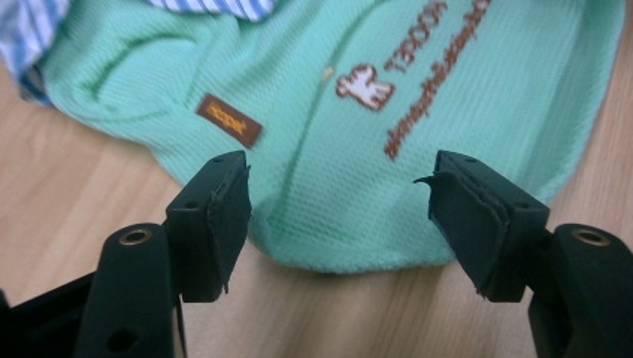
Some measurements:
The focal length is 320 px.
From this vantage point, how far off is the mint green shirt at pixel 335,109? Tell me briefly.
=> Roughly 12.7 cm.
